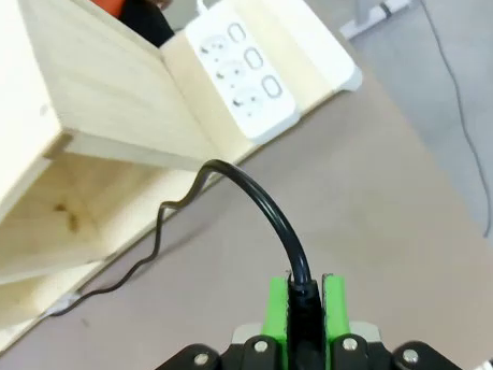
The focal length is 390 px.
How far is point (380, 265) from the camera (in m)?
0.490
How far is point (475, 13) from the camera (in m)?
1.342
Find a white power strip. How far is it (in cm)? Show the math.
Position in the image: (248, 84)
Edges: (216, 89), (266, 56)
Size in the image = sqrt((266 - 216)^2 + (89 - 56)^2) = 60 px
Actual size: about 7.0 cm
Distance from the camera = focal length * actual size / size in the image = 390 * 7.0 / 60 = 45.5 cm
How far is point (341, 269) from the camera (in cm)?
49.8
